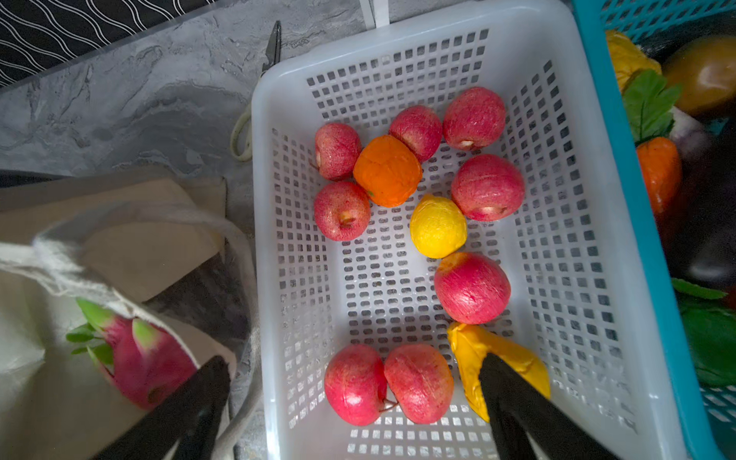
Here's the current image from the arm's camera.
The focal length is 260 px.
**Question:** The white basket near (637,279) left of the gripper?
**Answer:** no

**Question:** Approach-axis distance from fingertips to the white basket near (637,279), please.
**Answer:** 6.4 cm

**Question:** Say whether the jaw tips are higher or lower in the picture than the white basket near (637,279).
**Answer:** lower

